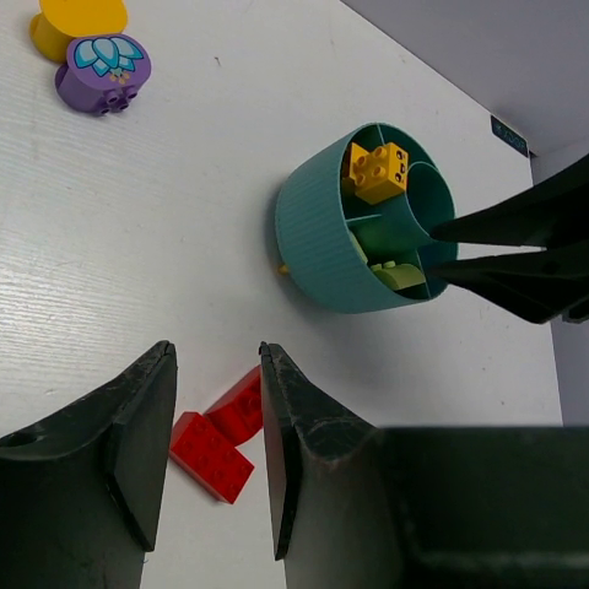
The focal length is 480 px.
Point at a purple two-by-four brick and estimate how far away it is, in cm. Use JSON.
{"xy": [103, 74], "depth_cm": 32.6}
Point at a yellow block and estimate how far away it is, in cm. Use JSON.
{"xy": [63, 21], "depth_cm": 31.8}
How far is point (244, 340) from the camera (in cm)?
38.9
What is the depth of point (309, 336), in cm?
42.9
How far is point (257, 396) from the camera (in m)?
0.360
